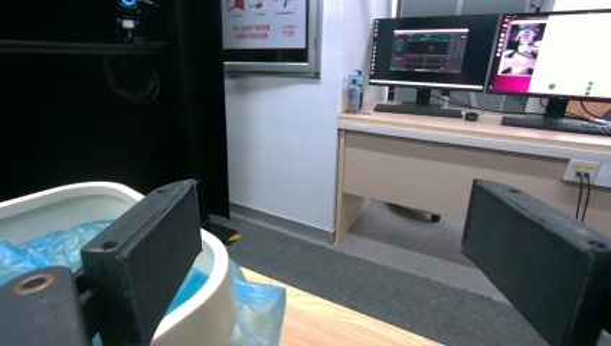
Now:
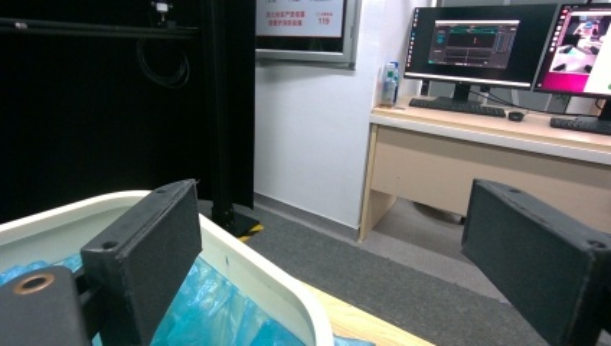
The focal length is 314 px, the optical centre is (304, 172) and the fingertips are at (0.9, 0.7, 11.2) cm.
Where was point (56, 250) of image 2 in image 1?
[20, 234]
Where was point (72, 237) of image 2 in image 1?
[34, 223]
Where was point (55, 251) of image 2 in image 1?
[19, 235]
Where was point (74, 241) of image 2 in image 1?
[36, 227]
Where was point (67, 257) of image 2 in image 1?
[30, 240]
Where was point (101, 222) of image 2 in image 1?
[62, 211]
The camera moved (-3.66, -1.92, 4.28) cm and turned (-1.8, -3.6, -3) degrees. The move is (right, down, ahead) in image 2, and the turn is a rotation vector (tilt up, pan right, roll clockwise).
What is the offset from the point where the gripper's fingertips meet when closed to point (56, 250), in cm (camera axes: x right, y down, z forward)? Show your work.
In image 1: (20, 234)
Lens distortion: small
Corrected for the turn = (20, 234) rotated by (1.8, 3.6, 3) degrees = (53, 207)
Disparity in y = 207 - 250 = -43 px
Pixels from centre = 207 - 172 = 35 px
Depth = (focal length * move down - pixels from centre * move ahead) / disparity = (314 * (-1.92) - 35 * 4.28) / (-43) = (-602.88 - 149.8) / (-43) = -752.68 / (-43) = 17.5 cm
Right of the camera = (x - centre x) * depth / focal length = (56 - 304) * 17.5 / 314 = -13.8 cm
Down from the camera = (y - centre y) * depth / focal length = (250 - 172) * 17.5 / 314 = 4.3 cm
From the fingertips = (right, down, depth) - fingertips = (-13.8, 4.3, 17.5) - (0.9, 0.7, 11.2) = (-14.7, 3.6, 6.3) cm
Would closing now pinch that exact spot? no
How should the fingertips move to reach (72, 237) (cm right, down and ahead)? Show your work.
In image 1: (34, 223)
Lens distortion: small
Corrected for the turn = (34, 223) rotated by (1.8, 3.6, 3) degrees = (66, 198)
Disparity in y = 198 - 237 = -39 px
Pixels from centre = 198 - 172 = 26 px
Depth = (focal length * move down - pixels from centre * move ahead) / disparity = (314 * (-1.92) - 26 * 4.28) / (-39) = (-602.88 - 111.28) / (-39) = -714.16 / (-39) = 18.3 cm
Right of the camera: about -13.7 cm
Down from the camera: about 3.8 cm
From the fingertips = (right, down, depth) - fingertips = (-13.7, 3.8, 18.3) - (0.9, 0.7, 11.2) = (-14.6, 3.1, 7.1) cm
Would closing now pinch that exact spot? no
